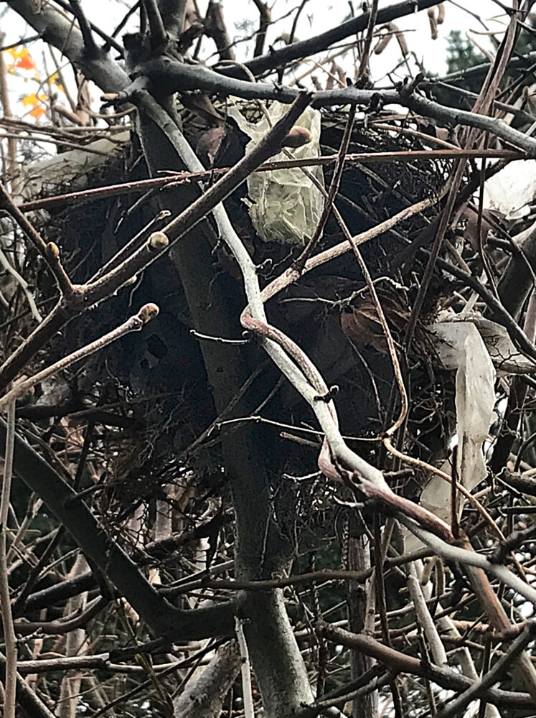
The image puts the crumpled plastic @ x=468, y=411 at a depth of 48.1 cm.
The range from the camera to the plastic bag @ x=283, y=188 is 50.6 cm.
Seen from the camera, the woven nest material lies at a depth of 51.3 cm.
